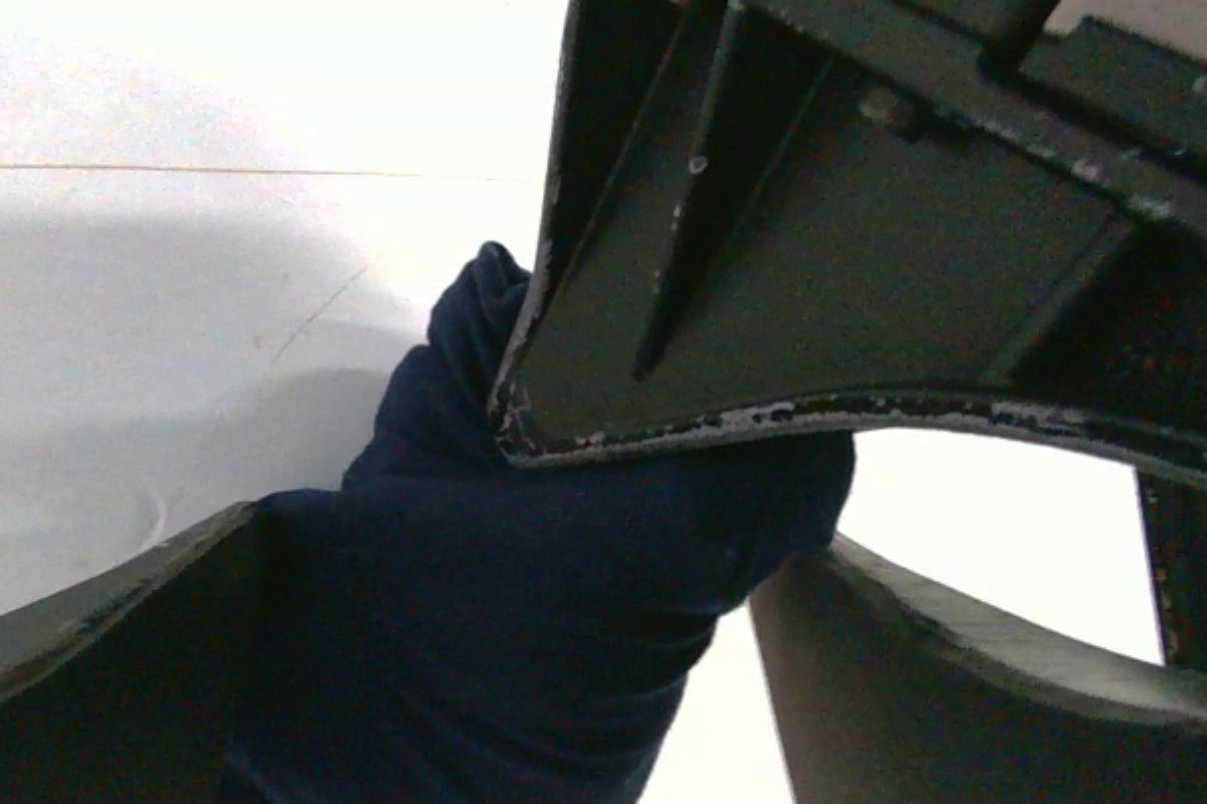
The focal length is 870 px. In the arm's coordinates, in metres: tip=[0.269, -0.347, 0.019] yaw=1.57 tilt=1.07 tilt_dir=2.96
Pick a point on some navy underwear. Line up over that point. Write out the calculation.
Navy underwear: at (490, 734)
Where the gripper would land: (494, 522)
Error right in the image ≈ -0.008 m
Error up in the image ≈ -0.030 m
Image right, in the arm's axes = (cos(yaw), sin(yaw)) = (cos(1.57), sin(1.57)) = (0.001, 1.000)
Image up, in the arm's axes = (-sin(yaw), cos(yaw)) = (-1.000, 0.001)
Move = error right * image right + error up * image up = -0.008 * (0.001, 1.000) + (-0.030) * (-1.000, 0.001) = (0.030, -0.008) m
Goal = tip + move = (0.269, -0.347) + (0.030, -0.008) = (0.299, -0.355) m
Length of the move = sqrt(0.030^2 + (-0.008)^2) = 0.031 m
Lined up before moving (within 0.02 m)? 0.031 >= 0.02, so no
